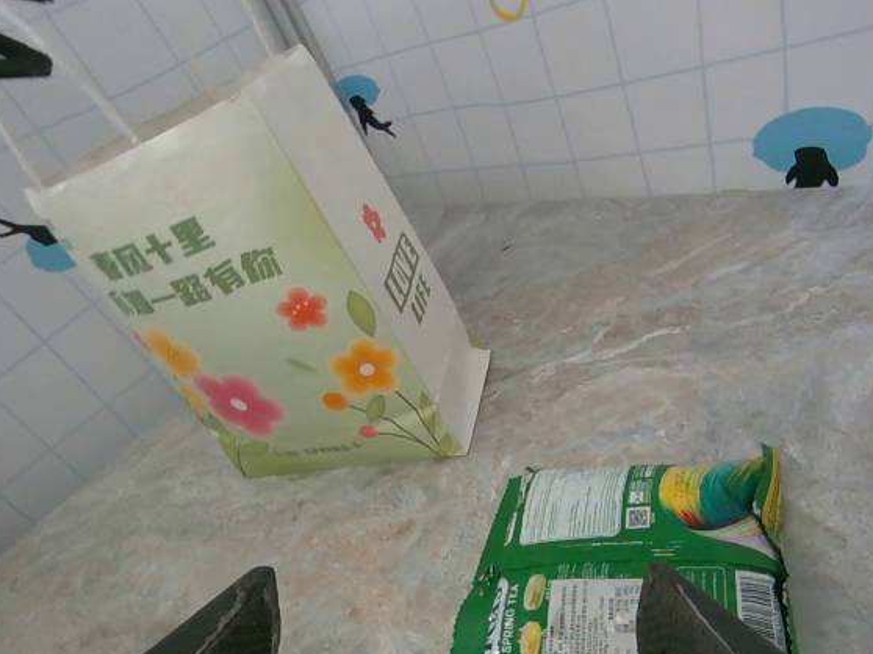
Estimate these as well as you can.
Pushing it toward the image centre, which direction does the green packet @ [629, 578] go: right or left?
A: right
B: left

B

Of left or right, which half of the picture contains the part of the paper bag @ [301, 374]?
A: right
B: left

B

